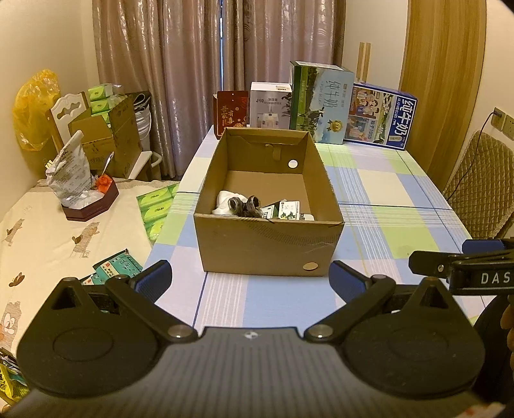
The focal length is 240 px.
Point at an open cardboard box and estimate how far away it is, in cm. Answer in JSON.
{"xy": [266, 248], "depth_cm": 35.1}
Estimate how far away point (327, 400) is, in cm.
3.5
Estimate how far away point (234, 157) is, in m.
0.63
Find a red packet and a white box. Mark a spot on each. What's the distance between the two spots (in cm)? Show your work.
Red packet: at (231, 111), depth: about 75.7 cm
White box: at (270, 104), depth: about 73.2 cm
Offset in the image plane: about 12.7 cm
Depth offset = 75.7 - 73.2 = 2.5 cm
Distance = sqrt(offset in the image plane^2 + depth offset^2) = sqrt(12.7^2 + 2.5^2) = 12.9 cm
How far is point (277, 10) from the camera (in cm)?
117.9
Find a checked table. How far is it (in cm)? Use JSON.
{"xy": [385, 206], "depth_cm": 55.5}
